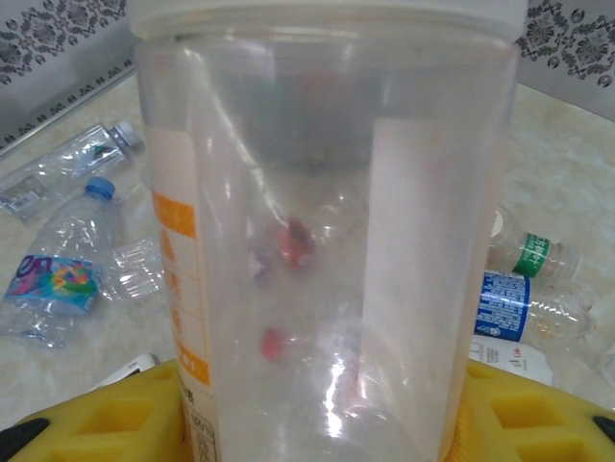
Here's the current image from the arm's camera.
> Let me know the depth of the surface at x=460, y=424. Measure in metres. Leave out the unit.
0.060
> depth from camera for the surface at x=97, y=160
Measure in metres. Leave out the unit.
0.510
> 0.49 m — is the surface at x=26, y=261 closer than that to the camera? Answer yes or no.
yes
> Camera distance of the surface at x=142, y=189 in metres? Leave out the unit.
0.488
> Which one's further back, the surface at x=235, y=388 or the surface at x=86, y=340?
surface at x=86, y=340
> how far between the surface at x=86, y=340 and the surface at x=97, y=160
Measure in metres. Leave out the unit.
0.249
